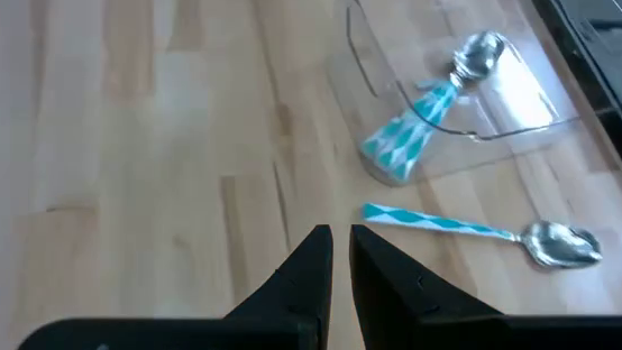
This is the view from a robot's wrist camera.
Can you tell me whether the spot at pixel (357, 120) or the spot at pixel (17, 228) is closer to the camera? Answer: spot at pixel (17, 228)
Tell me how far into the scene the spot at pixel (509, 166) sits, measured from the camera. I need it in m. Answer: 0.346
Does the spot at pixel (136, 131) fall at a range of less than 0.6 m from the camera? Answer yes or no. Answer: Yes.
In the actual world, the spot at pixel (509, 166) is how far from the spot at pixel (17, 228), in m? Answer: 0.404
